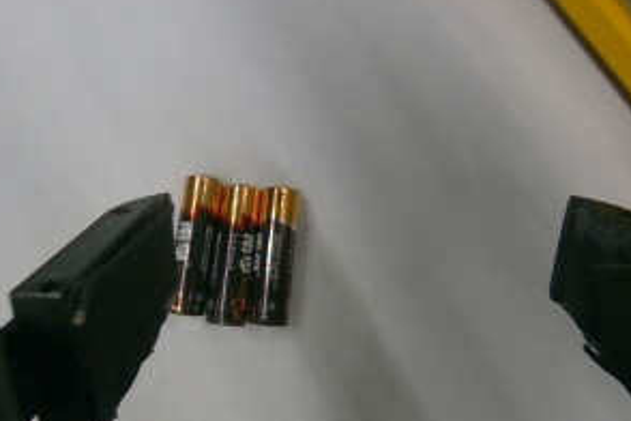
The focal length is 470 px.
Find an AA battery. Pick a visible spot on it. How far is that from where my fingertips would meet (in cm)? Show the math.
Where the fingertips would meet: pixel (353, 222), depth ≈ 11.2 cm
AA battery: pixel (232, 243), depth ≈ 16.3 cm
Forward = object depth − fingertip depth = 16.3 − 11.2 = 5.1 cm
Right of the fingertips ≈ -3.8 cm
Down from the fingertips ≈ 1.1 cm
Distance = √(forward² + right² + down²) = √(5.1² + (-3.8)² + 1.1²) = 6.5 cm
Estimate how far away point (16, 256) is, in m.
0.17
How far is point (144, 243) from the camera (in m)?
0.08
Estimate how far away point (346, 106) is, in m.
0.19
